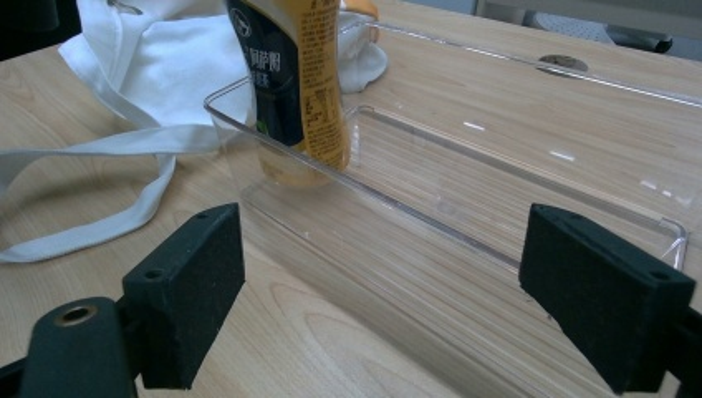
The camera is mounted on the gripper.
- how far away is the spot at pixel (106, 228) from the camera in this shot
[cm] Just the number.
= 24.0
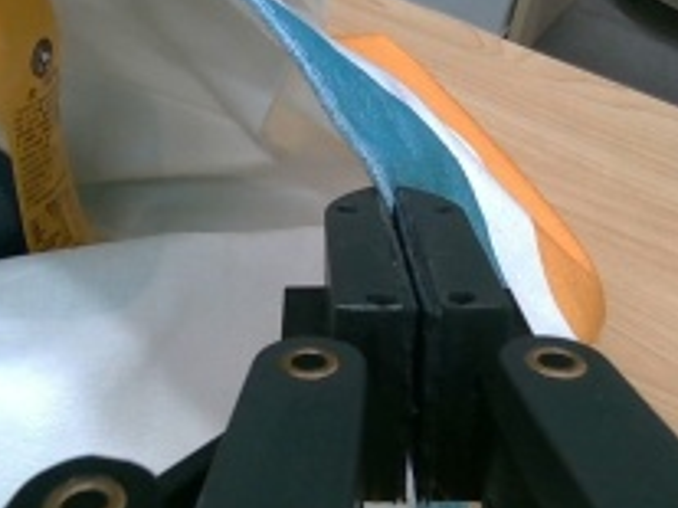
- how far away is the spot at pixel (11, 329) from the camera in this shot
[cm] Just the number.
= 19.5
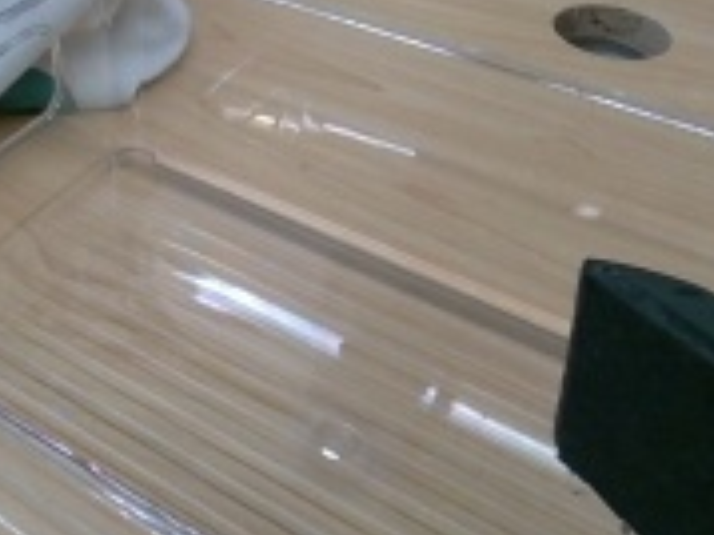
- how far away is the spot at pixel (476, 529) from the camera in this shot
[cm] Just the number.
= 22.5
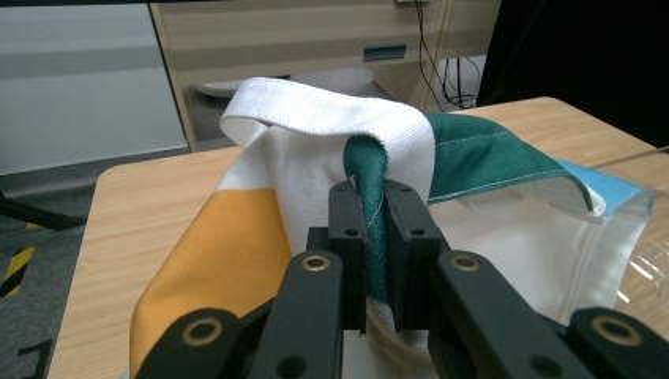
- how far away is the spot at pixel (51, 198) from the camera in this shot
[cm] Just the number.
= 126.8
